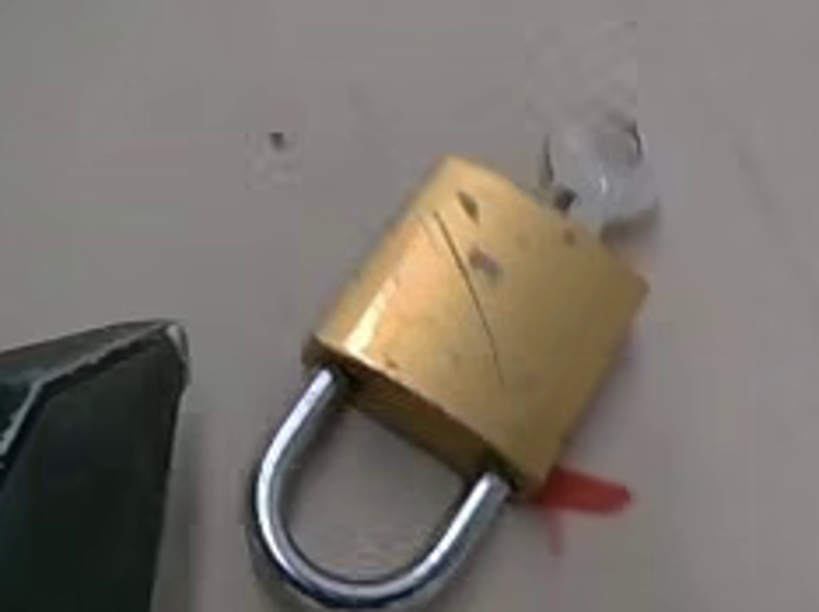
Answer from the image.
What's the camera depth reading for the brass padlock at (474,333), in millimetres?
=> 111 millimetres
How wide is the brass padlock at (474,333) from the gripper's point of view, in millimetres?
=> 21 millimetres
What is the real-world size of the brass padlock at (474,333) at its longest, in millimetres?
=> 40 millimetres
